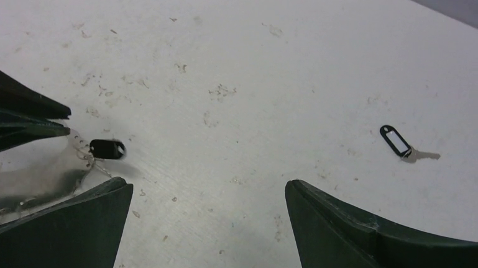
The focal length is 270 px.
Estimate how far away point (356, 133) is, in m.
0.354
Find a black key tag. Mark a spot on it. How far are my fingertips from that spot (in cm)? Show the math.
Where the fingertips would meet: at (207, 181), depth ~ 14.9 cm
Black key tag: at (107, 149), depth ~ 31.8 cm
Ahead = object depth - fingertip depth = 31.8 - 14.9 = 16.9 cm
Right of the fingertips ~ -12.1 cm
Down from the fingertips ~ -1.7 cm
Total distance = sqrt(ahead**2 + right**2 + down**2) = sqrt(16.9**2 + (-12.1)**2 + (-1.7)**2) = 20.9 cm
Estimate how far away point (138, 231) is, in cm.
29.3
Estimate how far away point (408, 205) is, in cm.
31.8
